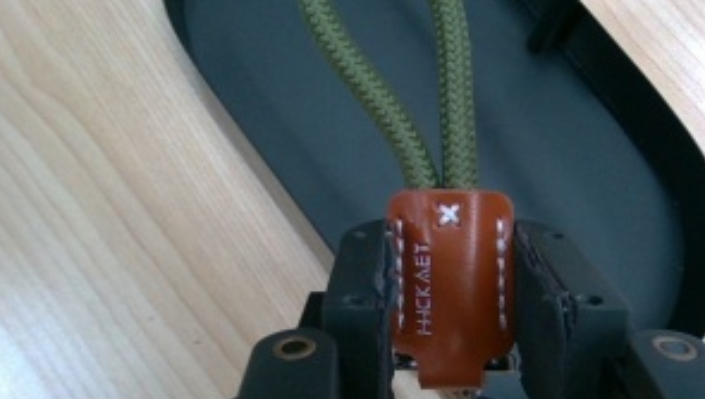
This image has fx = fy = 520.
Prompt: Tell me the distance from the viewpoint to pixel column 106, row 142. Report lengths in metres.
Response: 0.250

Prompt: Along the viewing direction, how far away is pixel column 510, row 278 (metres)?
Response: 0.095

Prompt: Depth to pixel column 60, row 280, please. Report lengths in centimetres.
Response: 23.5

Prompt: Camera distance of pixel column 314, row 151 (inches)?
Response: 9.7

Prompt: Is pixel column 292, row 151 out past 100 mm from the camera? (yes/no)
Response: yes

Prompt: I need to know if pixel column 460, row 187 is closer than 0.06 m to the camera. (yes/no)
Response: no

